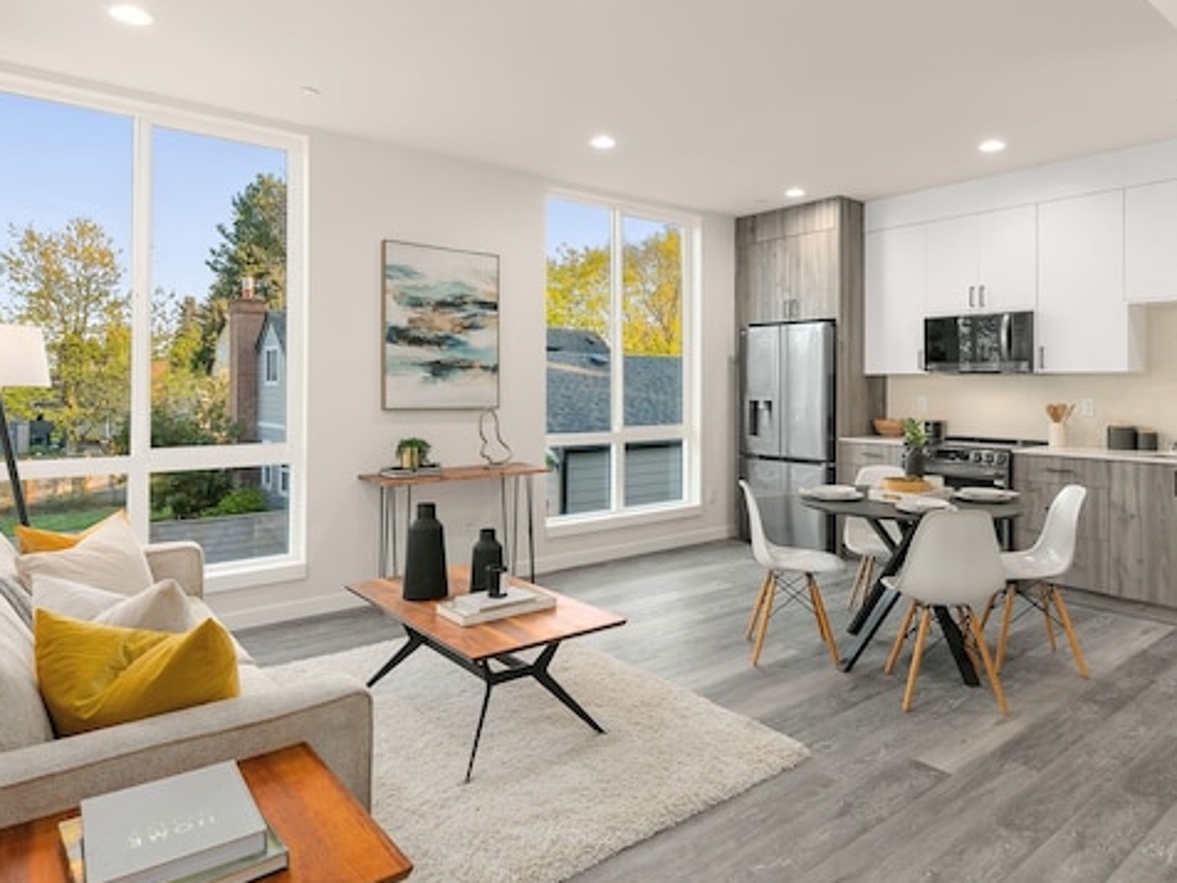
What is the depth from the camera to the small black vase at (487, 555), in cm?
298.6
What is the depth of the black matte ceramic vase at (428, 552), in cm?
305.7
